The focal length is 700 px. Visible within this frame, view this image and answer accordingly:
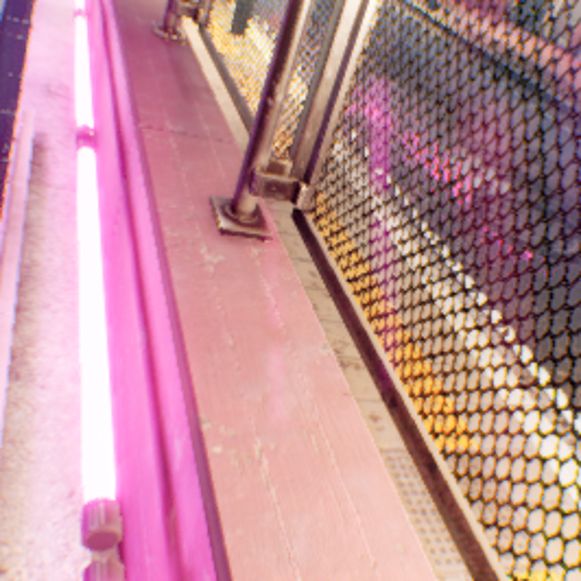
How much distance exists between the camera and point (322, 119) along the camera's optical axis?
260 cm

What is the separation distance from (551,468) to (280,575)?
263 cm

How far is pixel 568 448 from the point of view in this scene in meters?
4.15

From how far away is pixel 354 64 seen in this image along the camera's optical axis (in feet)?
7.49

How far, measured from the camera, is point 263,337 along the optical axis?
2.10 metres

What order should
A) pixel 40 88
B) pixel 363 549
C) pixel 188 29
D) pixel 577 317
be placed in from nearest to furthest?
1. pixel 363 549
2. pixel 40 88
3. pixel 577 317
4. pixel 188 29

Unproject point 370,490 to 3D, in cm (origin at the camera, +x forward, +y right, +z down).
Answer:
(170, 20, 48)

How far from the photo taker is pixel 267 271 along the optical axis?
2433 millimetres

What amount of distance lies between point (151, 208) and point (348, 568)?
5.15ft

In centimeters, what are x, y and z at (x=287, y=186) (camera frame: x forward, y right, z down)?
(254, -1, -38)

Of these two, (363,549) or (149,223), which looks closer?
(363,549)

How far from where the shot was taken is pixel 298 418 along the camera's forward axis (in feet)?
6.04

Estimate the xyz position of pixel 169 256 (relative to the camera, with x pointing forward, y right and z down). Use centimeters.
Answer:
(233, -39, -11)

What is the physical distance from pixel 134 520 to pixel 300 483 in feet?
2.83

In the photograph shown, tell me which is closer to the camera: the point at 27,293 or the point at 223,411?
the point at 223,411

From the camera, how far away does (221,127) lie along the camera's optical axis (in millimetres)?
3495

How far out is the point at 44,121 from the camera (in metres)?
4.85

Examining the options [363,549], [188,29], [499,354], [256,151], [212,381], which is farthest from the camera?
[188,29]

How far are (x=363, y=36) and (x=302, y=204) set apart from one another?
0.62 m

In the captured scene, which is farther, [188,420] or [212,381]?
[212,381]

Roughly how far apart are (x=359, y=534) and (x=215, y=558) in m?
0.33

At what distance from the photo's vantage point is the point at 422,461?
5.42 ft

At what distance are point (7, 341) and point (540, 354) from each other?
376 cm
